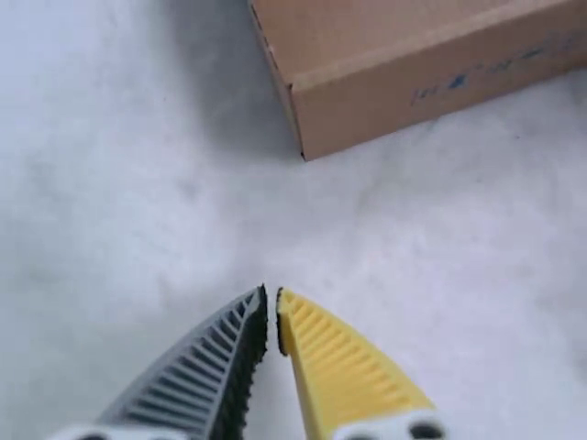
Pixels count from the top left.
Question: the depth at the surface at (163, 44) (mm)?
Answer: 163 mm

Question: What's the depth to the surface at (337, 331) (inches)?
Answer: 4.1 in

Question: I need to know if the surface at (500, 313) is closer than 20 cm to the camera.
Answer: yes

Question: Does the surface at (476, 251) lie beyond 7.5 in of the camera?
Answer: no

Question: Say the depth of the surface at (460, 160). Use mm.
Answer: 148 mm

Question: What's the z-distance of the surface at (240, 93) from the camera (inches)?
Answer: 6.2 in

